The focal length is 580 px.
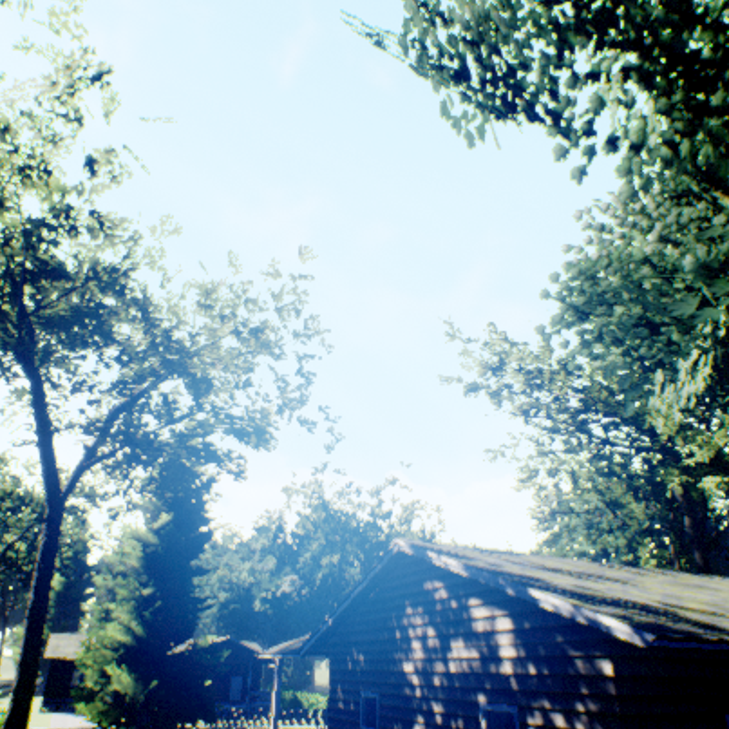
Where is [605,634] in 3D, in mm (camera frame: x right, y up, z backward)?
(3394, -3848, -8082)

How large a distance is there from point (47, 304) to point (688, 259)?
17120 mm

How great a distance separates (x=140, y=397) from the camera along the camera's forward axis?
68.5 feet

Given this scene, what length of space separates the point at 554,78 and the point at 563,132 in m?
1.88

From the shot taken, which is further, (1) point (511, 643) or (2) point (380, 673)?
(2) point (380, 673)

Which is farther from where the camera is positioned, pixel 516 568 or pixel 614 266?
pixel 614 266

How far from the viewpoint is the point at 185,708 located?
25.8 m

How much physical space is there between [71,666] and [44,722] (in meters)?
11.9

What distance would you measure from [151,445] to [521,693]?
13.2m

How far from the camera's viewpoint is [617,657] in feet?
26.2

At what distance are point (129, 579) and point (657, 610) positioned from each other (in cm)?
2556

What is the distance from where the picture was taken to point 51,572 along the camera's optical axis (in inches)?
637

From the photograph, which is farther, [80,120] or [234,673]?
[234,673]

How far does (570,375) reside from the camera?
35.8 metres

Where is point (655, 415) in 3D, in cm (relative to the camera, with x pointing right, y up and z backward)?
(1456, -269, -2934)

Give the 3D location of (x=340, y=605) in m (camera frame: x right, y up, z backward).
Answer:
(-0.63, -6.38, -14.86)

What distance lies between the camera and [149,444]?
59.1 ft

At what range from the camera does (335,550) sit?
1987 inches

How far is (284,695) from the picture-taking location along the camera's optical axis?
208 ft

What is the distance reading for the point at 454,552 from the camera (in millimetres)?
11922

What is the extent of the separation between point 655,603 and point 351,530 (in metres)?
46.1

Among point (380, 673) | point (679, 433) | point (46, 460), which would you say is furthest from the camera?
point (679, 433)

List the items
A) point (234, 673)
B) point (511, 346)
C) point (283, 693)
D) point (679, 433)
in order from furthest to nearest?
point (283, 693) → point (234, 673) → point (511, 346) → point (679, 433)
